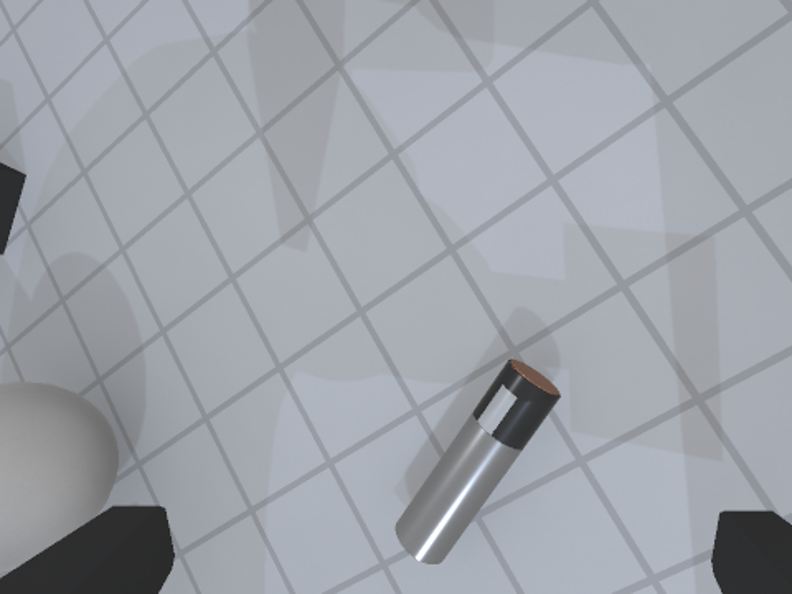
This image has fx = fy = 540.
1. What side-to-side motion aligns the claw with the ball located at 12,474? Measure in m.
Left by 0.104 m
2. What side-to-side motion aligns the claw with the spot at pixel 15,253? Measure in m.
Left by 0.148 m
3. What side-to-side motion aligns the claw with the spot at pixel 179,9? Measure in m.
Left by 0.082 m
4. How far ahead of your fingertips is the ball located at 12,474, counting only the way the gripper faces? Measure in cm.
3.3 cm
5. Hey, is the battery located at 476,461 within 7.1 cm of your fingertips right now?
Yep
